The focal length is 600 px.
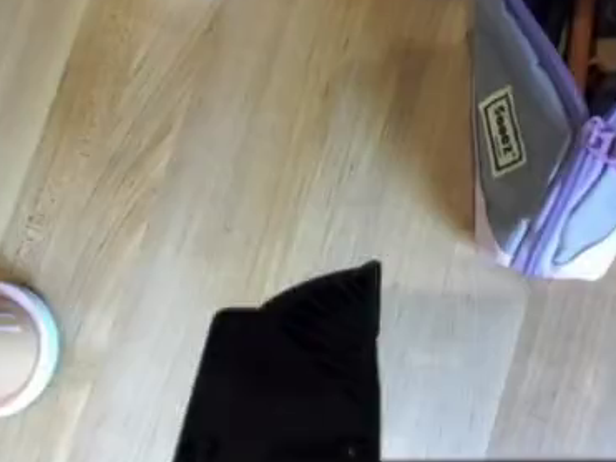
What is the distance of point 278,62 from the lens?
385 millimetres

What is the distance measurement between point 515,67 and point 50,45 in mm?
311

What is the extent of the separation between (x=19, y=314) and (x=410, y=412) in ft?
0.769

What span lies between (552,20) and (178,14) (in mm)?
235

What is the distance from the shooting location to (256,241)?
368 mm

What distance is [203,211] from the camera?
0.380 metres

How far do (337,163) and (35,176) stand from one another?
0.199 meters

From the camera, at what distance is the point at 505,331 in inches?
12.57

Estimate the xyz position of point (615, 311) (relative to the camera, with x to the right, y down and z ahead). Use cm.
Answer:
(16.4, 4.3, 30.5)

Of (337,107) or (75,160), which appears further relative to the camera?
(75,160)

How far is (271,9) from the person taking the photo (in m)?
0.393

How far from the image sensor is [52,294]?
39.7 centimetres

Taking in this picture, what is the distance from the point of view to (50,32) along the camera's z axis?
433 millimetres

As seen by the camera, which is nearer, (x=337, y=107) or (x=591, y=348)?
(x=591, y=348)

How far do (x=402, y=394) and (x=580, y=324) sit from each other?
4.09 inches

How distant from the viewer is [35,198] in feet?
1.355

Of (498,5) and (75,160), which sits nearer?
(498,5)

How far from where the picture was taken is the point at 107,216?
0.397 metres

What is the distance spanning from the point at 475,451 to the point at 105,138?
0.295m

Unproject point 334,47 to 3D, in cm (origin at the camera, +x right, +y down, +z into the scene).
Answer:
(1.7, -11.2, 37.6)

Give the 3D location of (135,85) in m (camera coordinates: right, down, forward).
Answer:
(-0.109, -0.093, 0.408)

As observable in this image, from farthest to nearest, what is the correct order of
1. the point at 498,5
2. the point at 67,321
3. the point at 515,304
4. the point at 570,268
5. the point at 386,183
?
the point at 67,321 > the point at 386,183 > the point at 515,304 > the point at 570,268 > the point at 498,5

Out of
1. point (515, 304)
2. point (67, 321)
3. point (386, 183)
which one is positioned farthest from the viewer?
point (67, 321)
